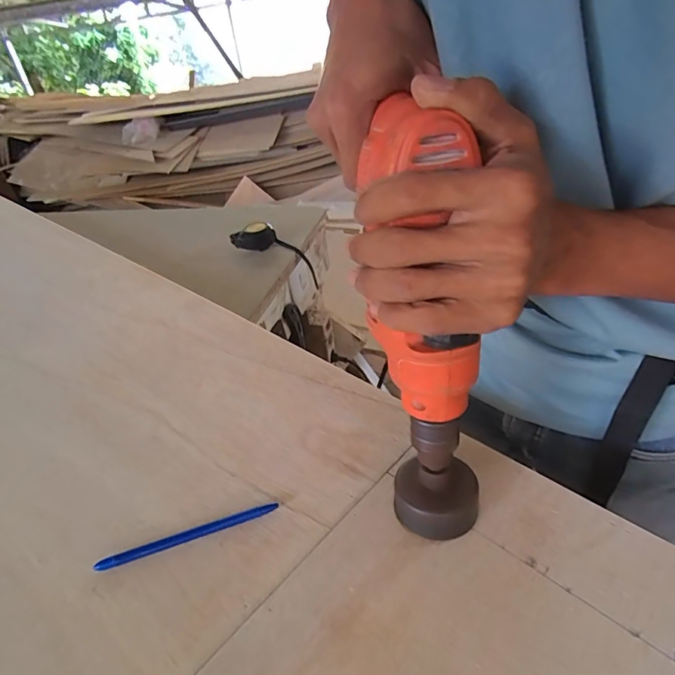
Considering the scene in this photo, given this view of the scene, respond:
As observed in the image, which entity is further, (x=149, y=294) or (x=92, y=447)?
(x=149, y=294)

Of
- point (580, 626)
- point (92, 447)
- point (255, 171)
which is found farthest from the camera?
point (255, 171)

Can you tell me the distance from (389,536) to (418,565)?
2.9 cm

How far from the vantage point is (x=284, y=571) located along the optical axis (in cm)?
32.5

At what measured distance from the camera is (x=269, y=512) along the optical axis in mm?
361

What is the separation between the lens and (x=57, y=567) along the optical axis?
1.145 ft

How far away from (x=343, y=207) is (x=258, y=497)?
1772 millimetres

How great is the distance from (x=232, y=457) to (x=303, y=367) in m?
0.13

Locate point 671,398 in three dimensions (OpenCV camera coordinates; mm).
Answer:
(284, 52, 390)

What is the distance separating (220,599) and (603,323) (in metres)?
0.33

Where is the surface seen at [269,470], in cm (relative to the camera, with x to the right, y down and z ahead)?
(-5.9, 11.5, 39.7)

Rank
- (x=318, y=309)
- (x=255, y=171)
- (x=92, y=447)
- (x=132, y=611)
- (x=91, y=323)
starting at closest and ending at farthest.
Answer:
(x=132, y=611), (x=92, y=447), (x=91, y=323), (x=318, y=309), (x=255, y=171)

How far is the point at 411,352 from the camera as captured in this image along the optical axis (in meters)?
0.26

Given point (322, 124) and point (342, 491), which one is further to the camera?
point (342, 491)

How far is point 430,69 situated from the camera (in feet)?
0.90

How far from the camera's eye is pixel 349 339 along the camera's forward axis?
113.9 cm

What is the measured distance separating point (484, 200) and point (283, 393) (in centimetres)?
31.4

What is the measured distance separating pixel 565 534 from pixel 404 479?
0.393 ft

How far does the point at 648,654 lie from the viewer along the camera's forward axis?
10.49 inches

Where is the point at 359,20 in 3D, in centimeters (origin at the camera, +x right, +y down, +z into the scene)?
(1.3, -19.1, 27.6)

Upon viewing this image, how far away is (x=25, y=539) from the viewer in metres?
0.38

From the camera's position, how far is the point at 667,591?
0.969 feet

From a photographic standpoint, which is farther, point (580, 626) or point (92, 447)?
point (92, 447)
